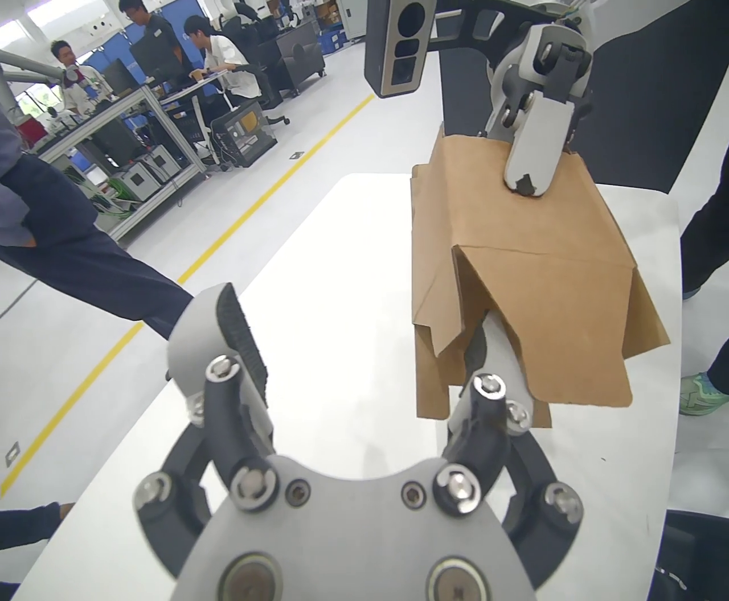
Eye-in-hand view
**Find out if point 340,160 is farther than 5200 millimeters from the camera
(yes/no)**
no

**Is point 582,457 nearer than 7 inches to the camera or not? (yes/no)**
no

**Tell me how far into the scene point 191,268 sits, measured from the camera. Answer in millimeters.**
1882 millimeters

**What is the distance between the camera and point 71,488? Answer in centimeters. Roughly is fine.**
116 centimeters

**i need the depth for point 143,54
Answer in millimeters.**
2063 millimeters

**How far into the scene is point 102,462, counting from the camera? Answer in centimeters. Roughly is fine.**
119 centimeters

